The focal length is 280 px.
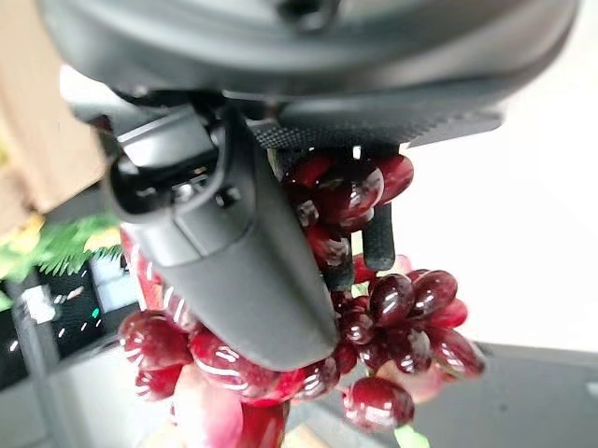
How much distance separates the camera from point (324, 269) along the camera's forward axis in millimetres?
108

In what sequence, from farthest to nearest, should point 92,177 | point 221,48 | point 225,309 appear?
point 92,177
point 225,309
point 221,48

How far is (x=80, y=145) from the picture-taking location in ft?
0.548

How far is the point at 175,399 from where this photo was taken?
0.312 ft

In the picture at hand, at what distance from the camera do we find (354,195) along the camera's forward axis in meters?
0.094

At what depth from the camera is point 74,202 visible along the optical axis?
20.1 centimetres

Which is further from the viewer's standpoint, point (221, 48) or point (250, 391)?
point (250, 391)

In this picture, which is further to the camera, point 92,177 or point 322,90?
point 92,177

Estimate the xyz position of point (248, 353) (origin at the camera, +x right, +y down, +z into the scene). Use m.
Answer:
(-0.013, 0.032, 0.076)

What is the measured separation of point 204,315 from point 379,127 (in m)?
0.059

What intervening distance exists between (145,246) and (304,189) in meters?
0.060

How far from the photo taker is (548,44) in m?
0.047

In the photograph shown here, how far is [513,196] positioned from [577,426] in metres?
0.419

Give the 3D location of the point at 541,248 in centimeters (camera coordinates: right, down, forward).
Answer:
(50.5, 3.4, 58.5)

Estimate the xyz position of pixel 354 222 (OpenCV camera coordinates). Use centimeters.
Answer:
(2.0, -0.4, 10.0)

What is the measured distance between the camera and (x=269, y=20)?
39 mm

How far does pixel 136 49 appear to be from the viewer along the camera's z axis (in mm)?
41

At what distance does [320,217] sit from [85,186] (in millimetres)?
165

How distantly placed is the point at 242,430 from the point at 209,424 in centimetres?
1.2

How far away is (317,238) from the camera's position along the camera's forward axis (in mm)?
100

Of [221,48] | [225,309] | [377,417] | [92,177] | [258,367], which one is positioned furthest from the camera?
[92,177]

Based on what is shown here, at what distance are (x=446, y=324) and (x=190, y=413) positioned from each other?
11.0 cm

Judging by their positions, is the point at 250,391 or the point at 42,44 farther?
the point at 42,44
